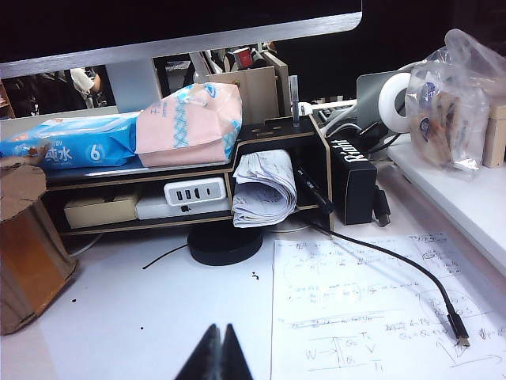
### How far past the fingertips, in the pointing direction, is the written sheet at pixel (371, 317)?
~6.6 in

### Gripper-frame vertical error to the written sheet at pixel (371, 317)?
7.9 in down

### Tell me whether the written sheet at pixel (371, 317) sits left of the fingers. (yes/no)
No

